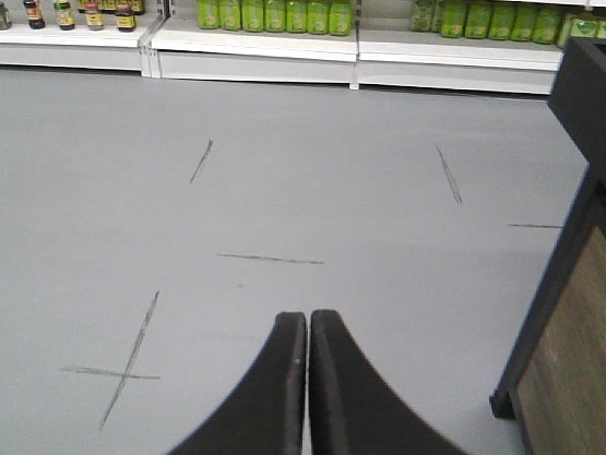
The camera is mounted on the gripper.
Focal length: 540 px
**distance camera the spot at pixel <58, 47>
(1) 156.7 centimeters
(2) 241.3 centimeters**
2

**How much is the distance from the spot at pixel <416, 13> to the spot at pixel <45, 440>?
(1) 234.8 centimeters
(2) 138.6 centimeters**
1

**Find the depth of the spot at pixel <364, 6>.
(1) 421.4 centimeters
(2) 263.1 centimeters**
2

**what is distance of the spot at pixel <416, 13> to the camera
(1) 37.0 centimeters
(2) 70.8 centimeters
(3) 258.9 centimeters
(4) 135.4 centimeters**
3

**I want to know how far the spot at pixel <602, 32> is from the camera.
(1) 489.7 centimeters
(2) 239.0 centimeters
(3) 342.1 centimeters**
2

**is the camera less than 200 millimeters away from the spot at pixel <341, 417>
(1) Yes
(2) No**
1

